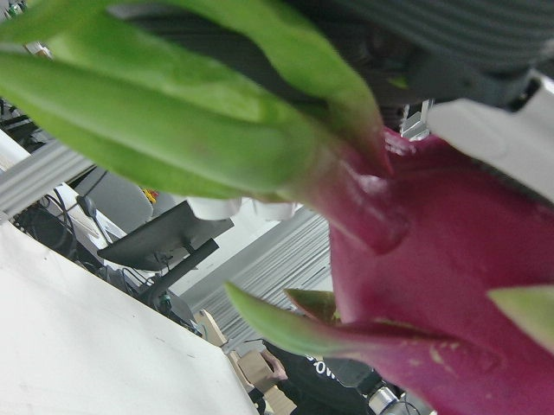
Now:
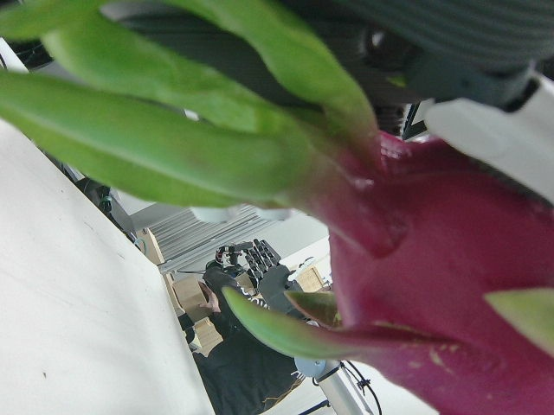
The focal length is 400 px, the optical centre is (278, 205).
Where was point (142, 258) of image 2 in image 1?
[206, 346]
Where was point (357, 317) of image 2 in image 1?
moved
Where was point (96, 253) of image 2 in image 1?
[172, 366]
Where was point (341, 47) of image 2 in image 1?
moved
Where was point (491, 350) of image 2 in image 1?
moved
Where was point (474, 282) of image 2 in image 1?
moved
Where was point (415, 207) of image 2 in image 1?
moved
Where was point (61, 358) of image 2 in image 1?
out of view
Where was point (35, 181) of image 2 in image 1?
[113, 320]
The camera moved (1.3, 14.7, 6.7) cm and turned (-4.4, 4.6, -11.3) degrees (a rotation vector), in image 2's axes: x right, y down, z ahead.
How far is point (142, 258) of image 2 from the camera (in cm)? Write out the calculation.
Match in image 1: (206, 346)
Lens distortion: small
Without the rotation = (206, 346) rotated by (4.4, -4.6, 11.3) degrees = (151, 295)
Disparity in y = 295 − 258 = 37 px
Pixels from centre = 295 − 205 = 90 px
Depth = (focal length × move down − pixels from centre × move ahead) ÷ disparity = (400 × 14.7 − 90 × 6.7) ÷ 37 = (5880 − 603) ÷ 37 = 5277 ÷ 37 = 142.6 cm
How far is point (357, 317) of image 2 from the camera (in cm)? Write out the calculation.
Match in image 1: it moved, so can't triangulate
Depth ≈ 11.5 cm
